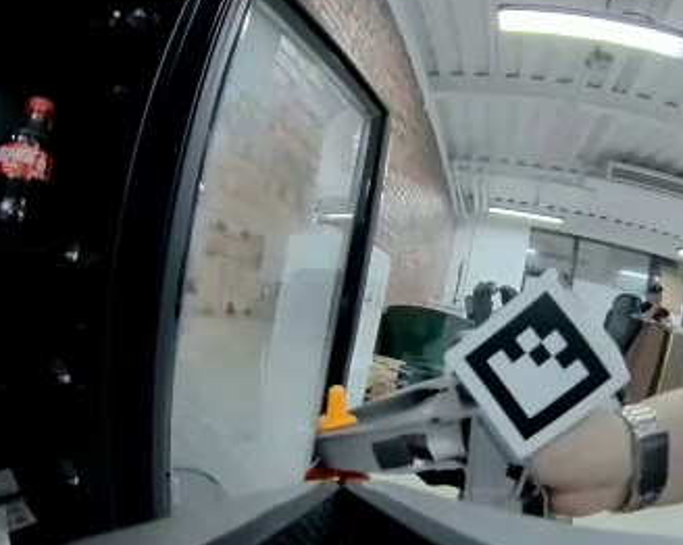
Point 548,123 sits 302 cm from the camera.
The distance separating point 540,167 and point 559,71 is roughly 176 cm.
The z-distance from the camera to point 540,167 is 387 cm.
Between point 479,138 and point 548,123, the distance is 84 cm.
In camera coordinates, point 538,489 has a depth of 14 cm.
